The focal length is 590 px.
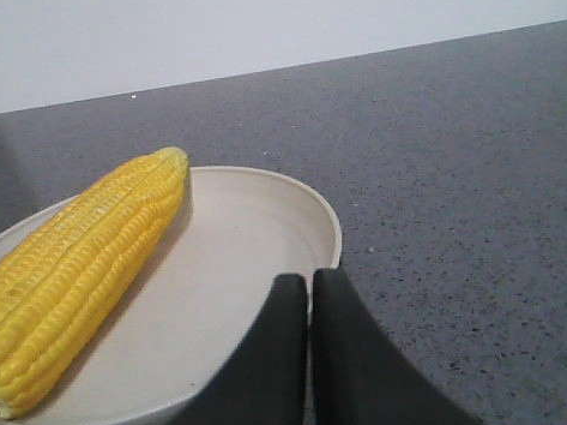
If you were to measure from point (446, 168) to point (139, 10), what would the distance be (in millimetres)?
398

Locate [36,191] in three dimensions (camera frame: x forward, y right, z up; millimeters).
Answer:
(431, -175, 16)

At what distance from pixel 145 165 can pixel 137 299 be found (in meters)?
0.082

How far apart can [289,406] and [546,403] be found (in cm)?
15.5

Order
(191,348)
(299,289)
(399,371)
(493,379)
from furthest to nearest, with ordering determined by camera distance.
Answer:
(191,348) → (493,379) → (299,289) → (399,371)

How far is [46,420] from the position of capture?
229 mm

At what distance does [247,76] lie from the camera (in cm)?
61.8

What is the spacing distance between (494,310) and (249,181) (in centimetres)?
15.5

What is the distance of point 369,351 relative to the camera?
86 mm

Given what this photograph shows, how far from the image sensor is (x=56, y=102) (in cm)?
64.4

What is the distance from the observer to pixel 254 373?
3.25 inches

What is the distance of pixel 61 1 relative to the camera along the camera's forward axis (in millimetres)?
598

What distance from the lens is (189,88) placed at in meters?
0.613

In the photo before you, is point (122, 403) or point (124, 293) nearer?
point (122, 403)

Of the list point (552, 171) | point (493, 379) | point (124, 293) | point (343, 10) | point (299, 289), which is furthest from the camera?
point (343, 10)

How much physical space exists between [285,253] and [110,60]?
42.7 centimetres

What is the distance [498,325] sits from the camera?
232 mm

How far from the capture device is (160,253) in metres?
0.313

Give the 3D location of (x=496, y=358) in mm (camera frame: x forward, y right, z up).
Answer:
(218, 77, -52)

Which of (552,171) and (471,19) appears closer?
(552,171)

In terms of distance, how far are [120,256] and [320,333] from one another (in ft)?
0.659

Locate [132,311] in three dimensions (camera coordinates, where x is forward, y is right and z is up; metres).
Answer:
(0.275, -0.067, -0.044)

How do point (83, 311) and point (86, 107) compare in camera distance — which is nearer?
point (83, 311)
